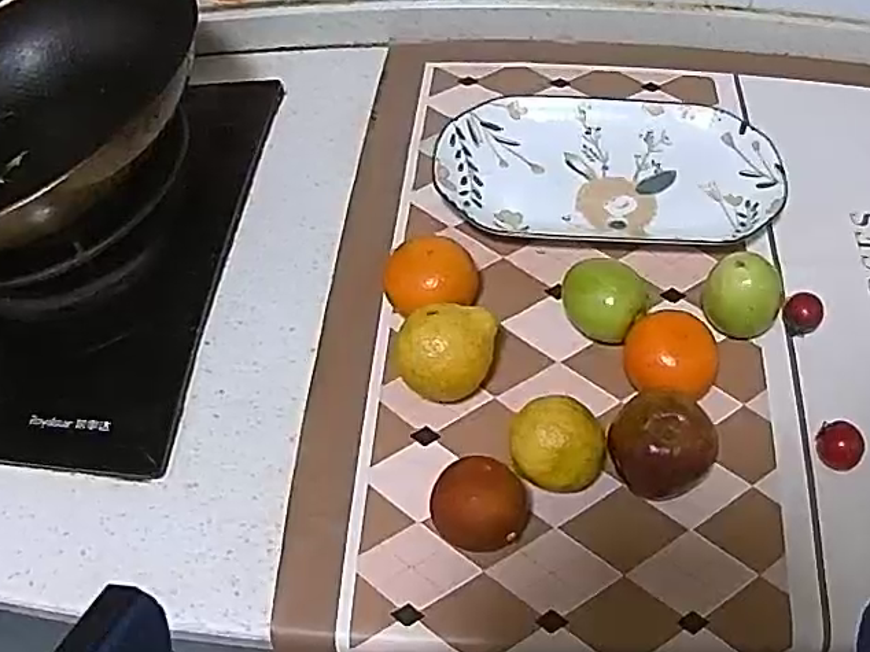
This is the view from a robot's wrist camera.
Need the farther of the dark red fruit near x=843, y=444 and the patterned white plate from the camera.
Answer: That would be the patterned white plate.
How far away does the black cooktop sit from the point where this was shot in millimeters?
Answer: That's 525 millimeters.
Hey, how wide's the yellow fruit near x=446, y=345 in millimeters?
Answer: That'd be about 61 millimeters.
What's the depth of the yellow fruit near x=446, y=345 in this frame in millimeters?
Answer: Around 505 millimeters.
